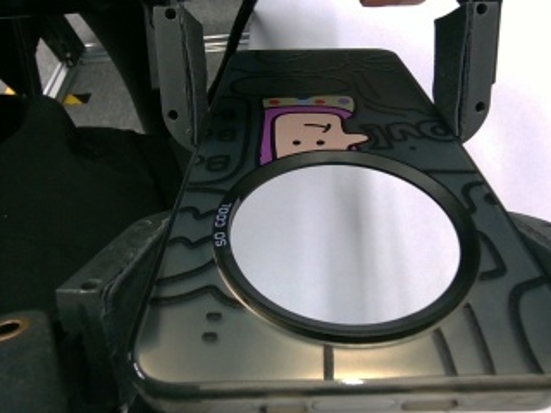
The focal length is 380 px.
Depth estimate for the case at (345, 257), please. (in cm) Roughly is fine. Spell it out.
Seven centimetres.
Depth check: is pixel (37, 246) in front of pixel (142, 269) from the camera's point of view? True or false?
False.
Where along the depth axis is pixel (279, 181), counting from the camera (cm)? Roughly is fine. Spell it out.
Nine centimetres.
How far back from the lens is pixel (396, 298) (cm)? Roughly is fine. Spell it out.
Six centimetres.
